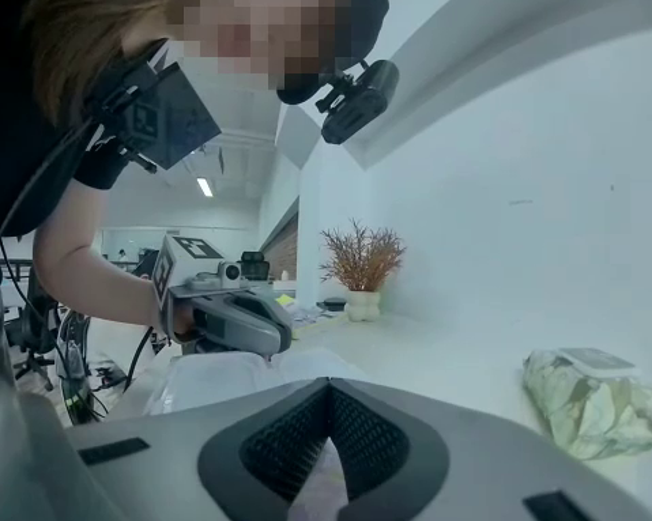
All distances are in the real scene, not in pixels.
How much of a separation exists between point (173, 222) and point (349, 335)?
231.75 inches

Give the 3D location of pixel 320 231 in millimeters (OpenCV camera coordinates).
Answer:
(-21, -113, 807)

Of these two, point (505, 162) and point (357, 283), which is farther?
point (357, 283)

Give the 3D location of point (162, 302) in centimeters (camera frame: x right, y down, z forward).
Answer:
(-18.3, 4.3, 19.2)

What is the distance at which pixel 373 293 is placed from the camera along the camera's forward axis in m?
0.543

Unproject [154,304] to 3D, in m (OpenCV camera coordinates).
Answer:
(-0.227, 0.052, 0.222)

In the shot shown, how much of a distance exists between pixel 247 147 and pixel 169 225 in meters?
3.000

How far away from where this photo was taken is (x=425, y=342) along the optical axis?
372 mm

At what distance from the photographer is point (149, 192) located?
13.826 ft

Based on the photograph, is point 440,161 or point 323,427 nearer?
point 323,427

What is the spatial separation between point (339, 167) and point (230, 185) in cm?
514.8

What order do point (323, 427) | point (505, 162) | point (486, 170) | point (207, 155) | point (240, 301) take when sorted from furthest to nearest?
point (207, 155)
point (486, 170)
point (505, 162)
point (240, 301)
point (323, 427)

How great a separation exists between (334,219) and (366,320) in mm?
442

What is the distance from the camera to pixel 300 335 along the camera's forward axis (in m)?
0.389

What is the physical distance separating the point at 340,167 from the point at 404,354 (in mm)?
777

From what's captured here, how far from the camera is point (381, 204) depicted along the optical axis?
759mm

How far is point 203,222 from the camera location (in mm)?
4886

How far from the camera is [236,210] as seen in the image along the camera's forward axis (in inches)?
202.32

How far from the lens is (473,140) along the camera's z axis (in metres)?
0.405

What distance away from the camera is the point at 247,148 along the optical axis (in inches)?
140.00

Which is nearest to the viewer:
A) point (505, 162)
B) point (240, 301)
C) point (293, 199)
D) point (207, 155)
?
point (240, 301)

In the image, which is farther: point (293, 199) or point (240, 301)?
point (293, 199)

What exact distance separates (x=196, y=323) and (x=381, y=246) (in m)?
0.466
